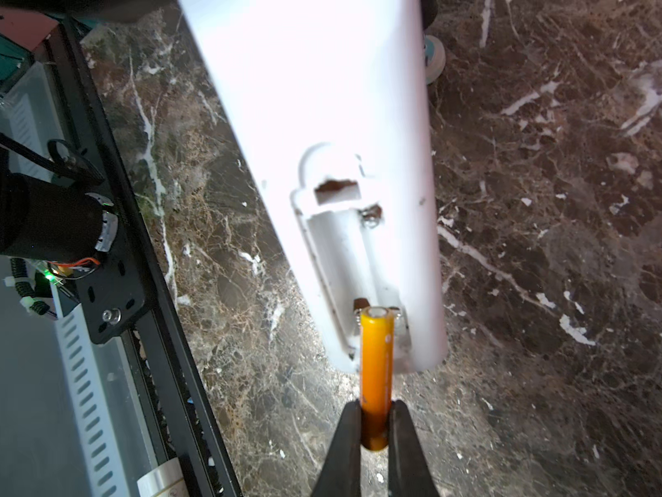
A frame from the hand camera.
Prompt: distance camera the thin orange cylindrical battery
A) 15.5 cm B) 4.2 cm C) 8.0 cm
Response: C

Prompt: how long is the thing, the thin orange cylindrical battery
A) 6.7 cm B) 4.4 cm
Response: B

